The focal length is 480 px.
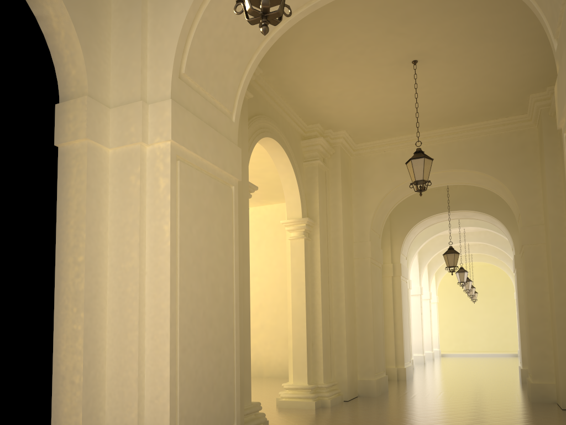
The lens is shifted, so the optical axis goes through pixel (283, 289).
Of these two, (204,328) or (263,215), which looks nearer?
(204,328)

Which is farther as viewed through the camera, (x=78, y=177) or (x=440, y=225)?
(x=440, y=225)

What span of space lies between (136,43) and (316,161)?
6.85 m

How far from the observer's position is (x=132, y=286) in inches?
189

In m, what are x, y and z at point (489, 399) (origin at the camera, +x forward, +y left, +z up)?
(11.40, -4.87, -2.59)

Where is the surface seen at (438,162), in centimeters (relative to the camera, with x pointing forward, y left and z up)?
(1213, -390, 319)

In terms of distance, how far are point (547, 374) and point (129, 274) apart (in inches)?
384

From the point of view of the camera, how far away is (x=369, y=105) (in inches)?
419

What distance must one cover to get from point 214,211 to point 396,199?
8.95m

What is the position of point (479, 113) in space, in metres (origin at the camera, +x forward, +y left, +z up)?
(11.15, -4.53, 4.05)

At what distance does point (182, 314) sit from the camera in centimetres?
491

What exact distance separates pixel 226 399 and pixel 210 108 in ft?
11.1

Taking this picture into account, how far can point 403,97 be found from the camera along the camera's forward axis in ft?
33.9

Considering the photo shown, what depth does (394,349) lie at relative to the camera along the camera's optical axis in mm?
16540

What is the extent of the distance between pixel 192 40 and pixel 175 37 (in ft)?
0.71

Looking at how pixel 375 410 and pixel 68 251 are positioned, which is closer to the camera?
pixel 68 251

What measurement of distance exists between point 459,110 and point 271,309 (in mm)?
10070

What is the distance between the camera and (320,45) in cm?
839

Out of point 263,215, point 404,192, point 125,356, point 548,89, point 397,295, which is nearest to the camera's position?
point 125,356

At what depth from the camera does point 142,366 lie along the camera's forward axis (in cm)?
476

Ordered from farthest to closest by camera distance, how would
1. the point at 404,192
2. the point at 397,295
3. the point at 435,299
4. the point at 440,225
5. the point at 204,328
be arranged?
the point at 435,299 → the point at 440,225 → the point at 397,295 → the point at 404,192 → the point at 204,328

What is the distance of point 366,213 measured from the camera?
12771 millimetres

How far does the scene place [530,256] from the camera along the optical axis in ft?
36.5
